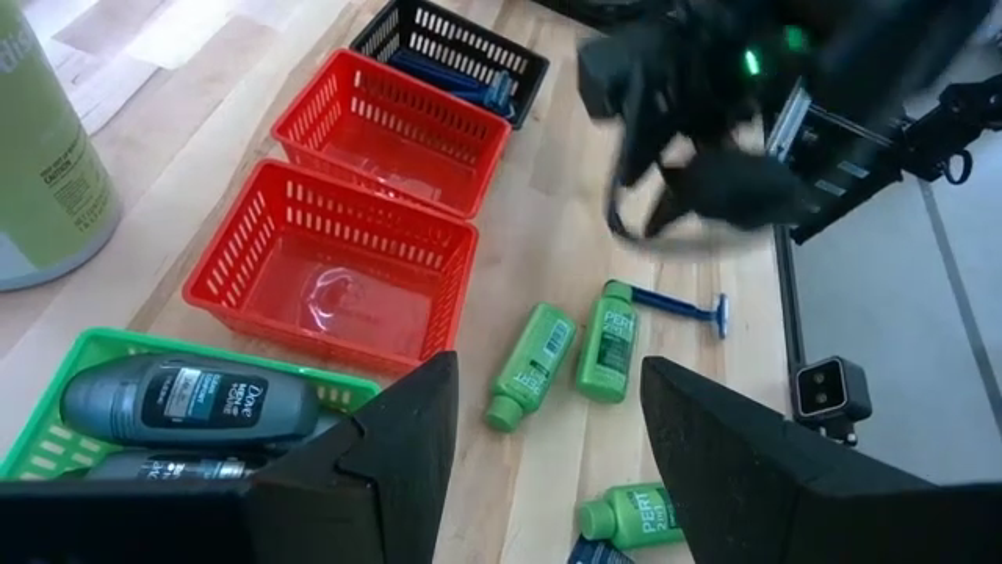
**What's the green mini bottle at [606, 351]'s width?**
I'd estimate 38 millimetres.

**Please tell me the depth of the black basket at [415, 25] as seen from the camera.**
Somewhere near 485 millimetres.

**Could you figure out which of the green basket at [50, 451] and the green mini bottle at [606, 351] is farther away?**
I'd go with the green mini bottle.

